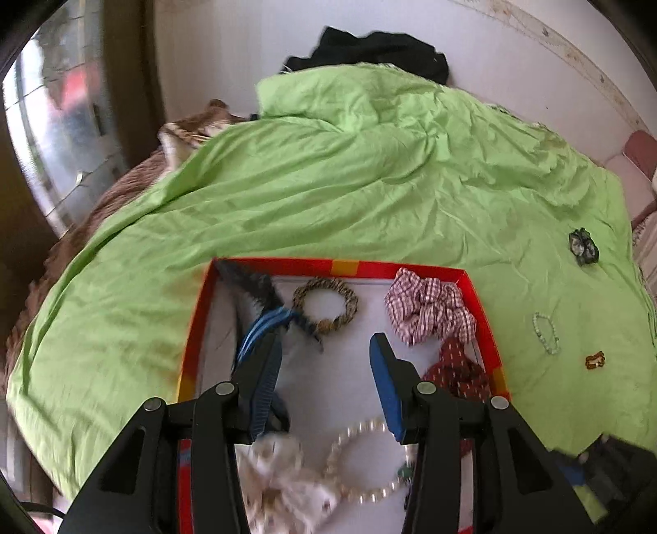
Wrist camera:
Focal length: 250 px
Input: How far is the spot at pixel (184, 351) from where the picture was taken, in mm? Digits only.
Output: 155
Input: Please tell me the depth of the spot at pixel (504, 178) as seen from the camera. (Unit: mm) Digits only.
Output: 404
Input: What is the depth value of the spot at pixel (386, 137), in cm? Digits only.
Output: 39.3
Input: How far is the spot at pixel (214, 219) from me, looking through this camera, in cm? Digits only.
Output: 28.1
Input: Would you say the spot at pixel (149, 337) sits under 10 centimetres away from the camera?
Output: no
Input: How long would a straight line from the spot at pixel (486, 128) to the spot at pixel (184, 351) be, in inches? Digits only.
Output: 23.9
